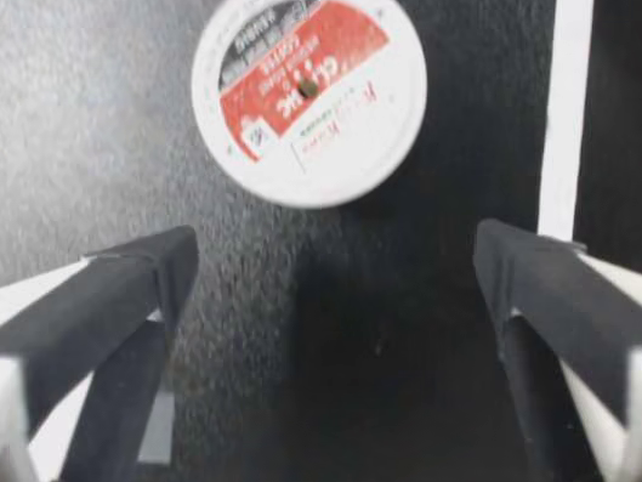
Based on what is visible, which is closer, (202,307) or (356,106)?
(356,106)

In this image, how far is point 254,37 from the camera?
0.165 metres

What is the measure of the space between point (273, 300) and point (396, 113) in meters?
0.067

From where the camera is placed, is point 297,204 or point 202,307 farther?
point 202,307

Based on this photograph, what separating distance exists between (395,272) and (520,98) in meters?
0.056

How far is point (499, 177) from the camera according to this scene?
202mm

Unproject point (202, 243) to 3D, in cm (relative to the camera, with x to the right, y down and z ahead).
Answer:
(-3.2, 0.1, 20.7)

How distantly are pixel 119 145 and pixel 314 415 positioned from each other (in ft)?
0.294

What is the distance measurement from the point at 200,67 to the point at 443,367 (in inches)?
3.92

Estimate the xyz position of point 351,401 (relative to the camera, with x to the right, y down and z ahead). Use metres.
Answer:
(0.008, 0.043, 0.206)

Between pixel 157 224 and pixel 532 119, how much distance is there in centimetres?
10.3

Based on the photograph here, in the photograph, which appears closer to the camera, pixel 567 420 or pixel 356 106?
pixel 567 420

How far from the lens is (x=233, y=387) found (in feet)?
0.683

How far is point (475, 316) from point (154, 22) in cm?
11.5

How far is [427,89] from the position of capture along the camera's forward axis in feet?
0.663

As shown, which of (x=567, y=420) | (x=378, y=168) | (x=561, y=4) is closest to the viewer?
(x=567, y=420)

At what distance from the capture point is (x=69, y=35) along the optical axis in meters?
0.207

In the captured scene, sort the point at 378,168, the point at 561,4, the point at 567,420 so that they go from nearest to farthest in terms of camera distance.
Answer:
the point at 567,420 → the point at 378,168 → the point at 561,4

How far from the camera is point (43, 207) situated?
0.209m

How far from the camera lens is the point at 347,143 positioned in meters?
0.166

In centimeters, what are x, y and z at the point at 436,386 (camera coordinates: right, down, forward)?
(3.1, 3.9, 20.5)

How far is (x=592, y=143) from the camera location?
7.87 inches

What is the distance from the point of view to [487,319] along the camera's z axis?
203 millimetres
